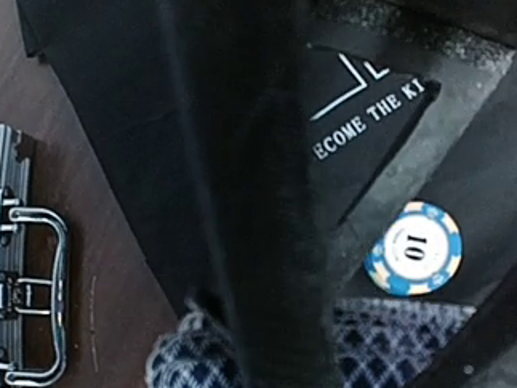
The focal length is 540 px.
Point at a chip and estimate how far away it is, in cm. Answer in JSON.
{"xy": [416, 255], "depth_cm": 23.1}
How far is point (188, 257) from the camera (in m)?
0.270
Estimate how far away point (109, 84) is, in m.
0.289
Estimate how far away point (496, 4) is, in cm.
3.6
